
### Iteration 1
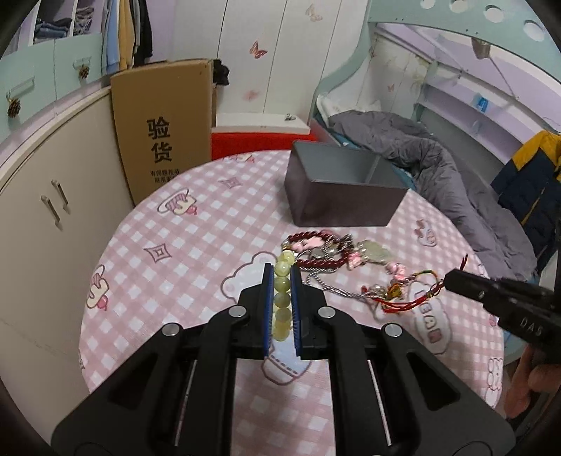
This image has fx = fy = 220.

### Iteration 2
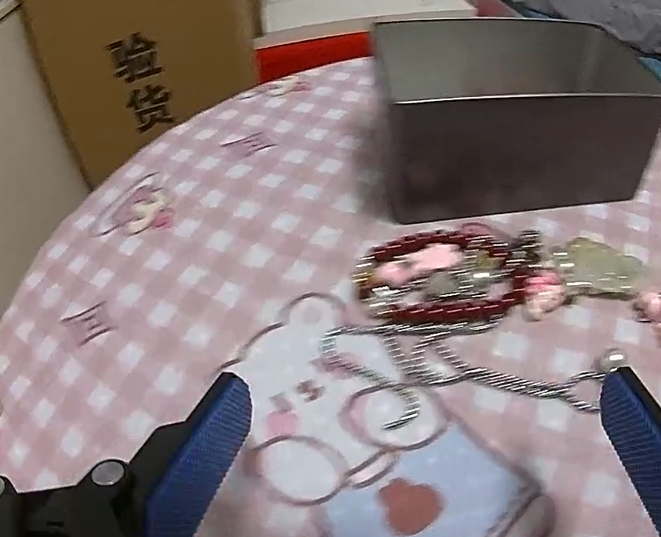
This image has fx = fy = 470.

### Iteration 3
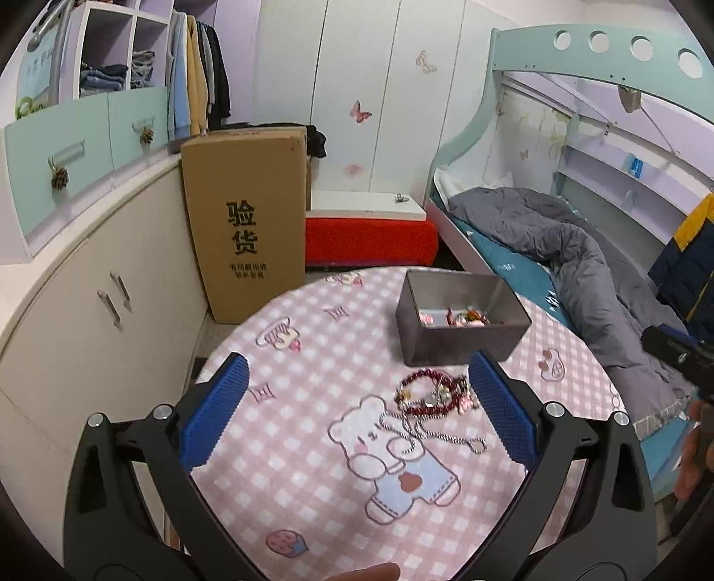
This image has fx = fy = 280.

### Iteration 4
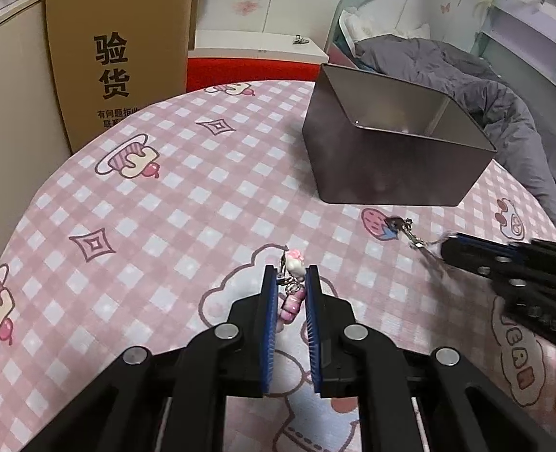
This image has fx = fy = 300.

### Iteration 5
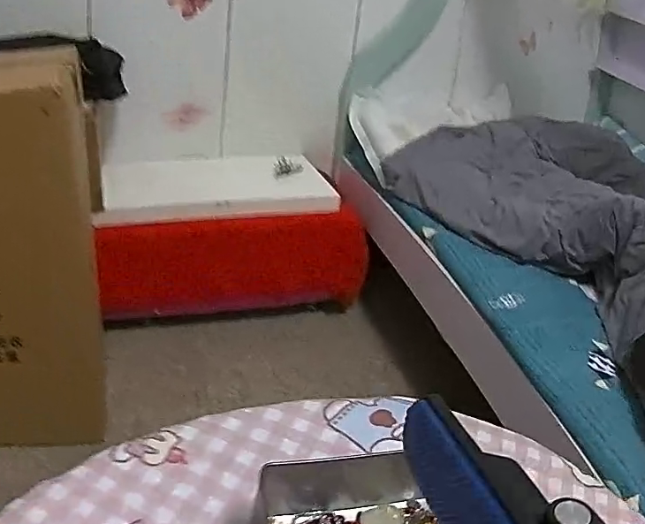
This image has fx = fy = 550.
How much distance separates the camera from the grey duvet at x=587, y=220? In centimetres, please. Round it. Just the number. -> 115
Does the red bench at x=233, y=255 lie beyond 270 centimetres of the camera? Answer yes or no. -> No.
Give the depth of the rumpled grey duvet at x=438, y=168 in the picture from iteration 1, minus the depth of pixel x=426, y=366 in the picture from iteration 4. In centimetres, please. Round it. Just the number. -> 78
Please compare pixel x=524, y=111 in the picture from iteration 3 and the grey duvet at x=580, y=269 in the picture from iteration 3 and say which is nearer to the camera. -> grey duvet at x=580, y=269 in the picture from iteration 3
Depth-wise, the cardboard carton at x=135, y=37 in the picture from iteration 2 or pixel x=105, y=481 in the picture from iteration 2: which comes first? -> pixel x=105, y=481 in the picture from iteration 2
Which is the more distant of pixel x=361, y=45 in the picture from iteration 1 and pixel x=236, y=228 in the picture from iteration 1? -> pixel x=361, y=45 in the picture from iteration 1
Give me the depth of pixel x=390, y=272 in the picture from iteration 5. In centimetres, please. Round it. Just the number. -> 184
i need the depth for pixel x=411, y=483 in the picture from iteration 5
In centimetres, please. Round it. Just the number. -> 35
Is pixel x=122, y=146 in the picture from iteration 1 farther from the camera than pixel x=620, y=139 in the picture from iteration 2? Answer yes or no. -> Yes.
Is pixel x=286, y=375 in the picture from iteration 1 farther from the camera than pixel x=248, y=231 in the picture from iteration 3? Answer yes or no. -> No.
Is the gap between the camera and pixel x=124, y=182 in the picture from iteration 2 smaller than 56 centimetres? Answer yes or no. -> Yes.
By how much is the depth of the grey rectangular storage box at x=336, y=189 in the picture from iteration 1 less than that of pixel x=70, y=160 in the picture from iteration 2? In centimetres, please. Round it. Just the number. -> 73
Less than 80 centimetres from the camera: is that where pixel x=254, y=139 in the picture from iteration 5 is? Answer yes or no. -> No.
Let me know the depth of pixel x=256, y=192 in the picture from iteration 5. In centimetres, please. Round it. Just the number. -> 146
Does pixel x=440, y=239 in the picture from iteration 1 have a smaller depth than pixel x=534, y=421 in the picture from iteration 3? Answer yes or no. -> No.
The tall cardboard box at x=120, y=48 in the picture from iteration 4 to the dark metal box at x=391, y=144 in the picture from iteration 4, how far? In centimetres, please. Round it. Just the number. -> 85
